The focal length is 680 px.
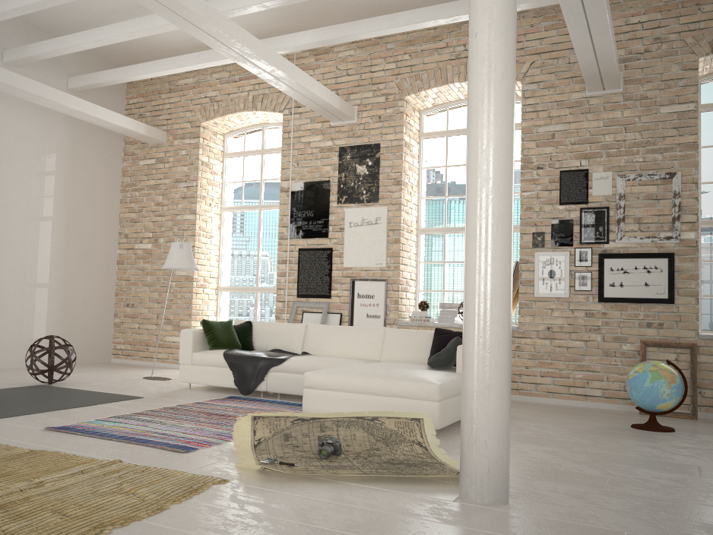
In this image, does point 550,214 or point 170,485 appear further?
point 550,214

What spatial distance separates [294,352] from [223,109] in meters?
4.25

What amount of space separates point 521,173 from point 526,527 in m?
5.73

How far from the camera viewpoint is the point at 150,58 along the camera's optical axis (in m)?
10.3

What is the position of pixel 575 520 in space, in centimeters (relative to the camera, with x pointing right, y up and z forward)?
(99, -116, 327)

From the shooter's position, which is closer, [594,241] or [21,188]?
[594,241]

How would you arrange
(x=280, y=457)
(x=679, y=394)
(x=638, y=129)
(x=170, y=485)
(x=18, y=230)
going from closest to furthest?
1. (x=170, y=485)
2. (x=280, y=457)
3. (x=679, y=394)
4. (x=638, y=129)
5. (x=18, y=230)

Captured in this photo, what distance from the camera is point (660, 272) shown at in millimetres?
7611

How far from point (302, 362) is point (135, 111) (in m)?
6.02

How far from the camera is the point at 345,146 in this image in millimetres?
9145

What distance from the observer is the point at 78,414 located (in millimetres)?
5303

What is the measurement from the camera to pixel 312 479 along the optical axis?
368 cm

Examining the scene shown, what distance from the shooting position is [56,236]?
30.9ft

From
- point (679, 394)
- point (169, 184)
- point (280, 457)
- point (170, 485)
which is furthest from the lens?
point (169, 184)

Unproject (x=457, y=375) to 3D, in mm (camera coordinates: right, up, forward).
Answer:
(834, -910, 5859)

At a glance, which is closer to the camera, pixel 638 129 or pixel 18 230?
pixel 638 129

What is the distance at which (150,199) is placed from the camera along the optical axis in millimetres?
10392

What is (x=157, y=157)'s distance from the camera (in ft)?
34.2

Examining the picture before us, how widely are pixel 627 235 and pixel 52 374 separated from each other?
6396 mm

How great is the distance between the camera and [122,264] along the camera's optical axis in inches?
414

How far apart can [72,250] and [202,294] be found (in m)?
2.06

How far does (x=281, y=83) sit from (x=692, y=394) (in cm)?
537

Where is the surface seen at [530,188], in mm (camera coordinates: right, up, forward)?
(1994, 911, 8189)
